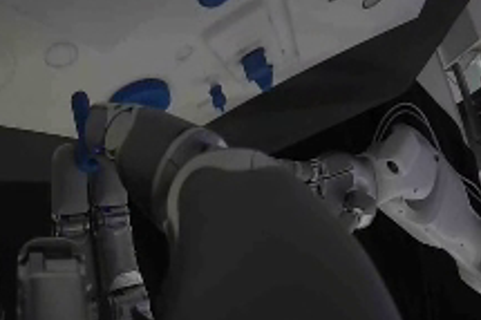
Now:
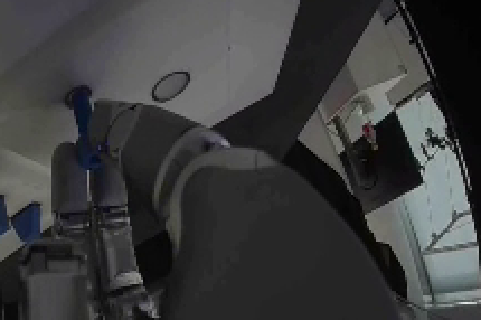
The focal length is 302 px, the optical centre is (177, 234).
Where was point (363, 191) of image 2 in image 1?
[479, 146]
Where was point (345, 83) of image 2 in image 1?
[465, 29]
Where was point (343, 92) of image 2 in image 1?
[463, 38]
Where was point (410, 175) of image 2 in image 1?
out of view
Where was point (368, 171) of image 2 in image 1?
out of view
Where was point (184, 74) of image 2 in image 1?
out of view
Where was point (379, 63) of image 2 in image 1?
out of view
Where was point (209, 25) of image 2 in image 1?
out of view
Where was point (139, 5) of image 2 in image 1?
out of view
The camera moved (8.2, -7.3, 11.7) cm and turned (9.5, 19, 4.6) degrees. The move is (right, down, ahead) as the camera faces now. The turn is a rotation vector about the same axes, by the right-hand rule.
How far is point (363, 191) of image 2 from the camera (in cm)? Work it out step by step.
Same point in image 1: (479, 146)
Lens distortion: too large to triangulate
Depth by eye: about 162.4 cm
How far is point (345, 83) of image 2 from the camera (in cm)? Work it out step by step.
Same point in image 1: (465, 29)
Lens distortion: too large to triangulate
Depth by eye: about 128.7 cm
